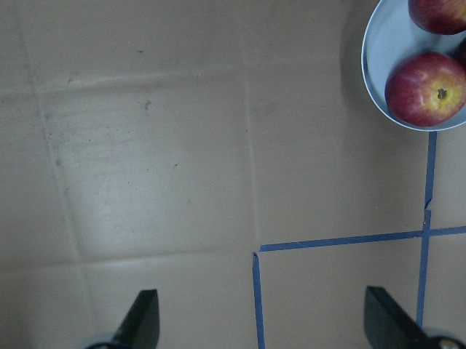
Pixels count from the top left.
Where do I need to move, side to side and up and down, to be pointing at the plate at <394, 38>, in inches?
6.8 inches to the right, 7.7 inches up.

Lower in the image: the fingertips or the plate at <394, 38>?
The fingertips.

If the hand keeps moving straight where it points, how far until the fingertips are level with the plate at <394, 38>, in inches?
9.8 inches.

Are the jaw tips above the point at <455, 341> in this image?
Yes.

